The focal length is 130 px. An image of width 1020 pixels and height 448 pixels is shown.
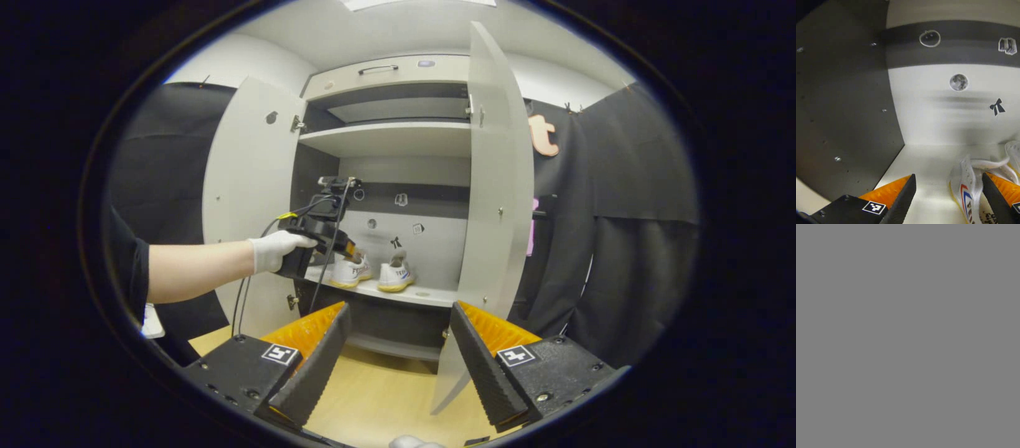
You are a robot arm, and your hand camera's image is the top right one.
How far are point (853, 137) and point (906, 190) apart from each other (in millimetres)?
123

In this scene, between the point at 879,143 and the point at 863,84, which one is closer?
the point at 863,84

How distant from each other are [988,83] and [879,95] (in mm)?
238

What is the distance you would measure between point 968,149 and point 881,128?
237 millimetres

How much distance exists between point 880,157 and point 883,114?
106mm

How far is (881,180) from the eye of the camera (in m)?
0.241

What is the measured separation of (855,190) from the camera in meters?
0.158

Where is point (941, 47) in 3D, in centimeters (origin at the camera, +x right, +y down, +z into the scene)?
(5.6, -15.3, 23.3)

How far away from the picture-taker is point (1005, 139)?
0.288 metres

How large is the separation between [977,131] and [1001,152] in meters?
0.096

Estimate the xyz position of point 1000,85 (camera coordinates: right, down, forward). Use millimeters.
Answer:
(199, -74, 230)

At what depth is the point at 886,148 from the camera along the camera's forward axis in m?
0.291

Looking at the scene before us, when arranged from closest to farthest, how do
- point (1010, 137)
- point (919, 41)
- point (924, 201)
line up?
point (924, 201) → point (919, 41) → point (1010, 137)

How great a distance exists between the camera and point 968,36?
203mm

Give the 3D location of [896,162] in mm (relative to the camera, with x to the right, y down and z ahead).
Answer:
(-37, 144, 314)

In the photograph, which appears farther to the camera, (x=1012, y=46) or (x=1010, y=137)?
(x=1010, y=137)

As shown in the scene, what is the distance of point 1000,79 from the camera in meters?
0.224

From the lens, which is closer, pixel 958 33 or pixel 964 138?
pixel 958 33

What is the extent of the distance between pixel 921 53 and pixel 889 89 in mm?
118

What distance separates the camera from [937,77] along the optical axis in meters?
0.268

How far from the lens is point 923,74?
0.898 feet

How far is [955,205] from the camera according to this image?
0.151 metres

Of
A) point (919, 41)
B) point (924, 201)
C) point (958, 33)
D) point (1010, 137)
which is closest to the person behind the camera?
point (924, 201)
